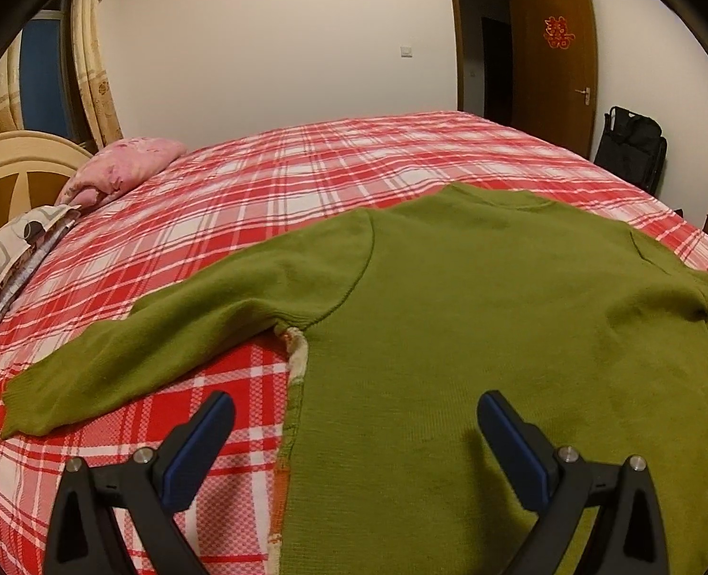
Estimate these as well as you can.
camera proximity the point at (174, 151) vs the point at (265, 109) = point at (174, 151)
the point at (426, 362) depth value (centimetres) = 14.9
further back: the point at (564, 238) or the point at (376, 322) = point at (564, 238)
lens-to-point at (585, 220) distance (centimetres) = 26.1
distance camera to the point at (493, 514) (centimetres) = 8.0
